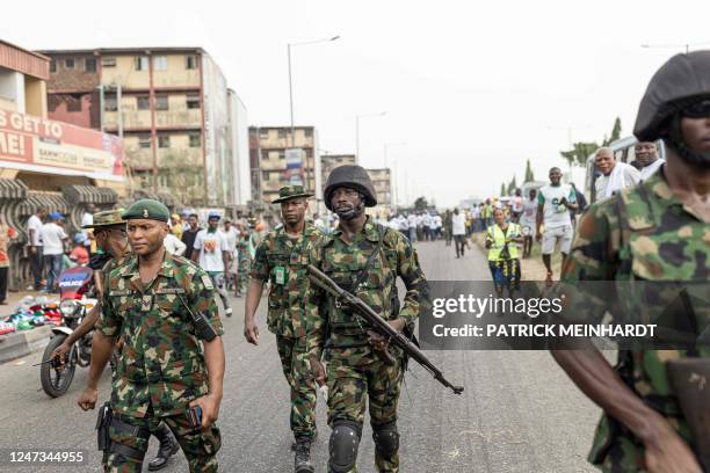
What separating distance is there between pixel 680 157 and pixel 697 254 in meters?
0.25

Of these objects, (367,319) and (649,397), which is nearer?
(649,397)

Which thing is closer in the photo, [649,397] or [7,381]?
[649,397]

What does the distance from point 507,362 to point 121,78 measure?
182 feet

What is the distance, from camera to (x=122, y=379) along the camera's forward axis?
134 inches

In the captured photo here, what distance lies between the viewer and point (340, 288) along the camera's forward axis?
12.4 feet

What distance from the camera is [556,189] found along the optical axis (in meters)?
10.3

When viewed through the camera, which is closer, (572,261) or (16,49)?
(572,261)

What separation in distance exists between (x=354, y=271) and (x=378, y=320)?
1.06 feet

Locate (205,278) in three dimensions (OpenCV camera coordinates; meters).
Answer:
(-0.76, 0.22, 3.57)

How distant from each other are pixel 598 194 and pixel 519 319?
16.8 feet

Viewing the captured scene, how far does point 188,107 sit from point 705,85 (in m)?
58.8

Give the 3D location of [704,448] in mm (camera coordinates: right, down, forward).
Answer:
(764, 463, 1532)

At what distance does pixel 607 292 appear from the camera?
175cm

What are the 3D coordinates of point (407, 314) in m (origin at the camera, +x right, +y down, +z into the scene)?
(0.29, 0.43, 3.85)

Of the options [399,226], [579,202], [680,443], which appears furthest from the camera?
[399,226]

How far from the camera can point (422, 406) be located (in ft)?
19.6

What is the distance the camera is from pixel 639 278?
1.66m

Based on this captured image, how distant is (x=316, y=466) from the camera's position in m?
4.64

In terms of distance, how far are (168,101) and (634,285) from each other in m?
59.5

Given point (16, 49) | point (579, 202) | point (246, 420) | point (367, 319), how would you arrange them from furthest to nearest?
point (16, 49) > point (579, 202) > point (246, 420) > point (367, 319)

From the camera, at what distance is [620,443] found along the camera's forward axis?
5.71ft

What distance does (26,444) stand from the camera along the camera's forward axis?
5250 millimetres
